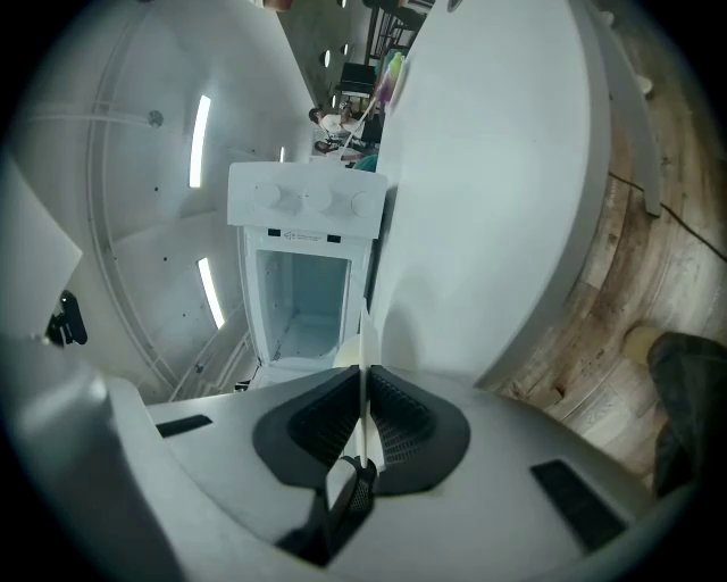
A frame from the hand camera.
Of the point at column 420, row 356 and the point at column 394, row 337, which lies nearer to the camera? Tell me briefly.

I'd say the point at column 420, row 356.

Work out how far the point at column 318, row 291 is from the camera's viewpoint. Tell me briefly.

Roughly 23.0 inches from the viewpoint.

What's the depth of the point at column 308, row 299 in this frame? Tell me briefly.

Roughly 23.3 inches.

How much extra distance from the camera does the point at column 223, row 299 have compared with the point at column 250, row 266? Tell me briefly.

The gap is 120.1 inches.

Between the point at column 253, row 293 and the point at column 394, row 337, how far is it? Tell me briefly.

Roughly 10.9 inches.

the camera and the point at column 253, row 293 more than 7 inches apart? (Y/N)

Y

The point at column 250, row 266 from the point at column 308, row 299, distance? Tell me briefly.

Roughly 12.8 inches in a straight line.

